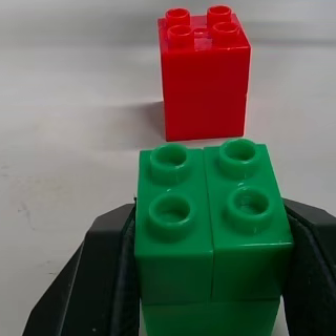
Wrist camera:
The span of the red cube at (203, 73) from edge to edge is 0.030 m.
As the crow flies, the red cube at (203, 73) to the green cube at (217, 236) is 0.081 m.
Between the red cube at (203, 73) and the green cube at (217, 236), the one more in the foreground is the green cube.
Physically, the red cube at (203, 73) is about 0.048 m in length.
